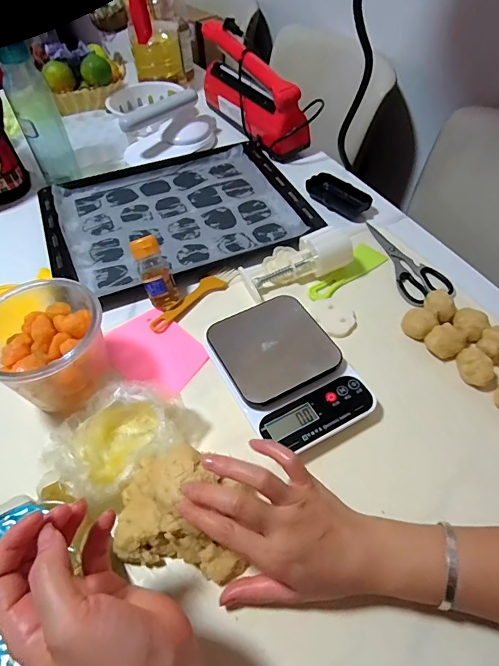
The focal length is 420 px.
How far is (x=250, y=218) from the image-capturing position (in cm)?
66.8

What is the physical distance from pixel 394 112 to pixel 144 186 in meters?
0.566

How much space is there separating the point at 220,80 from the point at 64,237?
476mm

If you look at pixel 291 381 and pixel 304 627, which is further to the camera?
pixel 291 381

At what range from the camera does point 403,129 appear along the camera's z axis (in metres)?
0.906

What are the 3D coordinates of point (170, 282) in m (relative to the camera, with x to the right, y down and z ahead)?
(-0.101, -0.064, 0.529)

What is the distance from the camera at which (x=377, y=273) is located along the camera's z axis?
0.584 m

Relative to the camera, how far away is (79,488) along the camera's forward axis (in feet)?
1.206

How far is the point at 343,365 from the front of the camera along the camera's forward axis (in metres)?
0.461

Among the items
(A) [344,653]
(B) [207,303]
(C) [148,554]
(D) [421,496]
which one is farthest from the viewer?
(B) [207,303]

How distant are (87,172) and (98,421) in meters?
0.558

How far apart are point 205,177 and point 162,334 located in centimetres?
36.0

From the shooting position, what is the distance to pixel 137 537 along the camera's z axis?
1.158 ft

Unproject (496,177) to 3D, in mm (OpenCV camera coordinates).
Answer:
(407, -256, 684)

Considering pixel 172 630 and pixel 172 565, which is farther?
pixel 172 565

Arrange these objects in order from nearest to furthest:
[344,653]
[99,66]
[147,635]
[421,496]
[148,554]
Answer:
1. [147,635]
2. [344,653]
3. [148,554]
4. [421,496]
5. [99,66]

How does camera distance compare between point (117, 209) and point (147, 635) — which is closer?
point (147, 635)

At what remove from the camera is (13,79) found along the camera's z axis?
621 millimetres

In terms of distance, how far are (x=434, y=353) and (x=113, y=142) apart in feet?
2.196

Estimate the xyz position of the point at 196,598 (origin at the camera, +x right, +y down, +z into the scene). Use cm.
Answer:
(-4.5, 22.2, 34.7)

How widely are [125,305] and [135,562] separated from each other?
31.4 centimetres

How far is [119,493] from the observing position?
1.262 ft

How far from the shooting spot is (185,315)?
0.540 m
